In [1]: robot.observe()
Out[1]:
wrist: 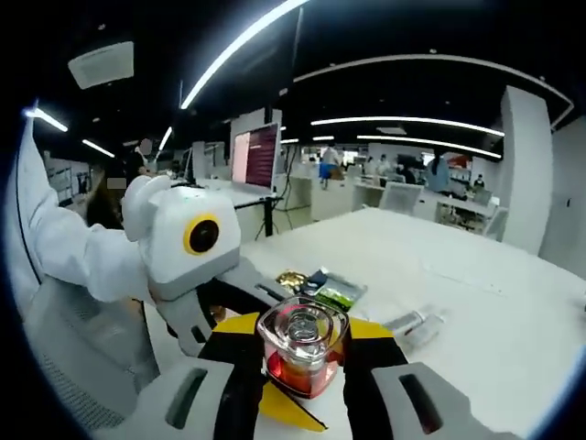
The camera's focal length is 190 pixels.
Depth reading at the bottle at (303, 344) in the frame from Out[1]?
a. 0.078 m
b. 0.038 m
a
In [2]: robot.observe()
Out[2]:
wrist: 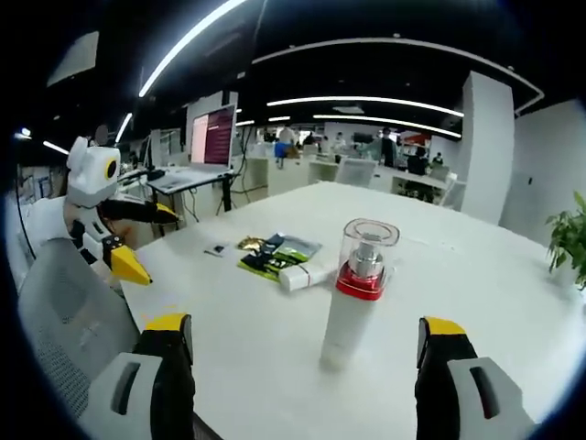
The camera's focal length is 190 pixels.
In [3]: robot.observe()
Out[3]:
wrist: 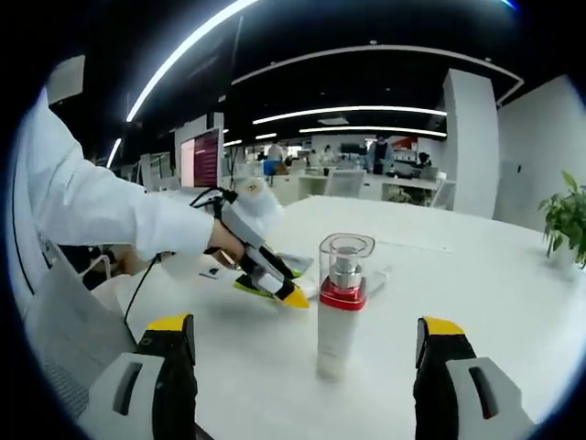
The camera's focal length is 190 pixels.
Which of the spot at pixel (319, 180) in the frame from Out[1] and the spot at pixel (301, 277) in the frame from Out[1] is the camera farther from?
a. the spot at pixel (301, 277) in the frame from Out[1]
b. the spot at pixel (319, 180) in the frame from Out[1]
b
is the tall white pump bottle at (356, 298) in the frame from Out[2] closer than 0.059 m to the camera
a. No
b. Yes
a
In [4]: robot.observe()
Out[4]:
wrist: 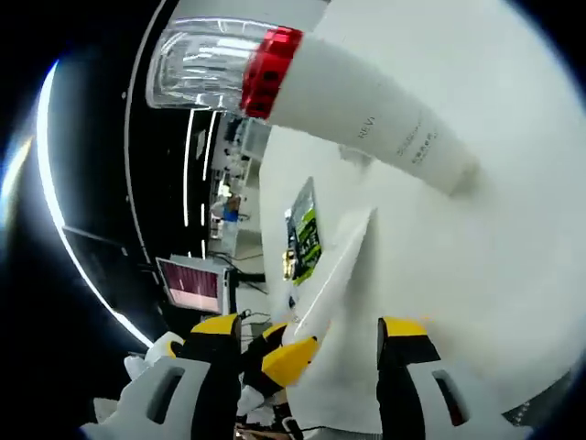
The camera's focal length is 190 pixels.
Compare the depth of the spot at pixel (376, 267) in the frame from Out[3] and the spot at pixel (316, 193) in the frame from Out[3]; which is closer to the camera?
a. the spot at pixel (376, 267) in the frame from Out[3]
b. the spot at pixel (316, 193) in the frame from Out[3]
a
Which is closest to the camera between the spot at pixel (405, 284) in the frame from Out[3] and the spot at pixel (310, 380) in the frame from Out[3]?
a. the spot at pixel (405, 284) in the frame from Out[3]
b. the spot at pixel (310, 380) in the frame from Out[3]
b
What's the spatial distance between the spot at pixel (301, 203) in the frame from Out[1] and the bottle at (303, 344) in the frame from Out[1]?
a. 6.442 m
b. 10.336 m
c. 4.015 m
c
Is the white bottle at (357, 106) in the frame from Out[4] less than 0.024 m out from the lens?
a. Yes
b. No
b
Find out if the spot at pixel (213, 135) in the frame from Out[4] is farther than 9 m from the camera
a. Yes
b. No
b
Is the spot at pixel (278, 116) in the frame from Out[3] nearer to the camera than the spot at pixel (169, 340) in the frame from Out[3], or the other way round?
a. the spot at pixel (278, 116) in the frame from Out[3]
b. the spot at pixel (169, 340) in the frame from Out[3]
b
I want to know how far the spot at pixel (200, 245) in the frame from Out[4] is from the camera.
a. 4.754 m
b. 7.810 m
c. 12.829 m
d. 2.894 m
a
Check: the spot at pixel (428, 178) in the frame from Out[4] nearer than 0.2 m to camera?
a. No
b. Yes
b
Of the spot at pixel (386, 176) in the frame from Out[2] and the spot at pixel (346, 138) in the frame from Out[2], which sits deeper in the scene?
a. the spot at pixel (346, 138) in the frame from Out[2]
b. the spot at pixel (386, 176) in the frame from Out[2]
a
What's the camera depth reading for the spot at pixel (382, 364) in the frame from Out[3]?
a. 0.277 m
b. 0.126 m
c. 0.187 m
c
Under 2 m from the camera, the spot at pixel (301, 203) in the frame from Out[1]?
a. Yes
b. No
b
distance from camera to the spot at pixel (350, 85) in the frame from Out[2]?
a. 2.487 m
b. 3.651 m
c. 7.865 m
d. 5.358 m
b
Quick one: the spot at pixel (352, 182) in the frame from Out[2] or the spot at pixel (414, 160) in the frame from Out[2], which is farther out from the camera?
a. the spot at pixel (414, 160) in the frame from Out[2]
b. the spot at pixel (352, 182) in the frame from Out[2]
a
